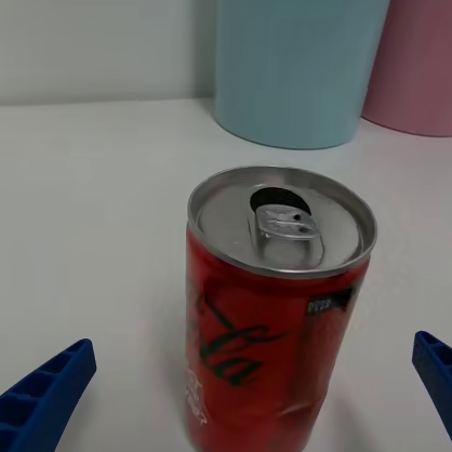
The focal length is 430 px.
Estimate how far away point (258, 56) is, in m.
0.35
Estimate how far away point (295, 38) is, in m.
0.34
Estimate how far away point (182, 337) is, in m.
0.20
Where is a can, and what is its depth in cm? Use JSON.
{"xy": [273, 280], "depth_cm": 9.8}
